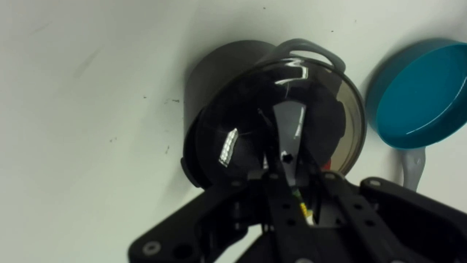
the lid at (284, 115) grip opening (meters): 0.071
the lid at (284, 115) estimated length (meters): 0.109
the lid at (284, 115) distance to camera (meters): 0.156
